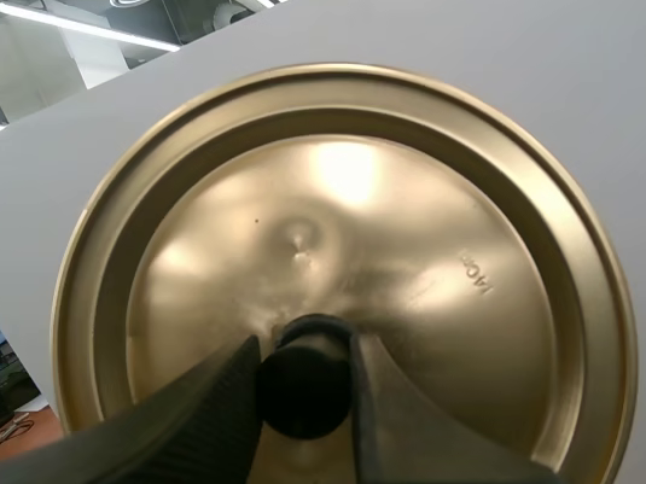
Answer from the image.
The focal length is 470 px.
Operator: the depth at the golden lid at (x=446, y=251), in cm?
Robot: 14.7 cm
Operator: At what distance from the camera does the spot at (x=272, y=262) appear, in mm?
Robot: 156 mm
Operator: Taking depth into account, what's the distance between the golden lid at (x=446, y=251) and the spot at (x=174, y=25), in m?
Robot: 4.664 m
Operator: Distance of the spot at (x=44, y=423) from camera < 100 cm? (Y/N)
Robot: N
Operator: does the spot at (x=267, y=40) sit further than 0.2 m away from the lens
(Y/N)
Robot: Y
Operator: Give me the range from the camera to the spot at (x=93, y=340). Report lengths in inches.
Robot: 6.5 in
